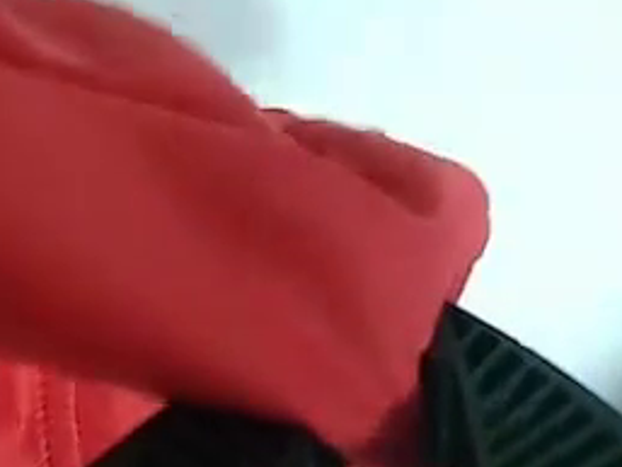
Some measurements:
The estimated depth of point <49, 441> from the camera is 19.9 cm.
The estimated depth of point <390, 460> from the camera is 12.7 cm.
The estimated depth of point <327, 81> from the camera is 23.9 cm.
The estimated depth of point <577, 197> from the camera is 25.5 cm.
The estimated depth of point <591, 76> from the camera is 25.8 cm.
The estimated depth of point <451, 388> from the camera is 12.3 cm.
